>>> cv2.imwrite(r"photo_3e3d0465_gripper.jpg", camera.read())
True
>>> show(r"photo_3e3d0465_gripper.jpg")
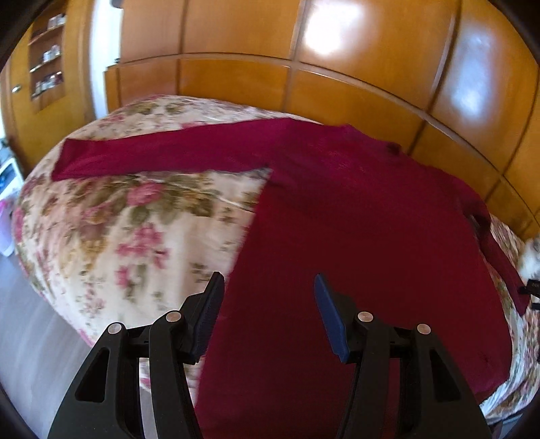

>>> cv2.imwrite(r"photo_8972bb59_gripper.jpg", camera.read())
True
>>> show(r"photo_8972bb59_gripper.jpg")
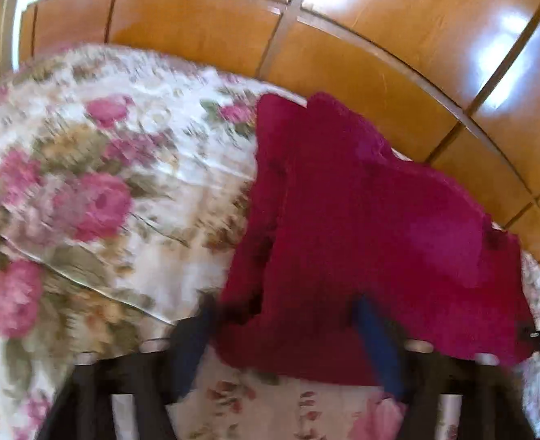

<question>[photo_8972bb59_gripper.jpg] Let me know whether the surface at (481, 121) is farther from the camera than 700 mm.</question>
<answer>Nope.</answer>
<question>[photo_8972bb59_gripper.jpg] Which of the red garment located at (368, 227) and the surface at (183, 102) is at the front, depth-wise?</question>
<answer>red garment located at (368, 227)</answer>
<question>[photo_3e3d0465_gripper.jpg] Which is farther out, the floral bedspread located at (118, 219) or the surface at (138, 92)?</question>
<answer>surface at (138, 92)</answer>
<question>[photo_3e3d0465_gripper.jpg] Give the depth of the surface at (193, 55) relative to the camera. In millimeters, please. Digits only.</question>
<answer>475</answer>
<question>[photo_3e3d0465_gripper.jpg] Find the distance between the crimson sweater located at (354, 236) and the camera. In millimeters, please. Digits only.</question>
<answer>226</answer>
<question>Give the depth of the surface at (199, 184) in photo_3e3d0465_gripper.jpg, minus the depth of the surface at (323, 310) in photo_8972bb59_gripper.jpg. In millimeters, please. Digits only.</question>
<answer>141</answer>
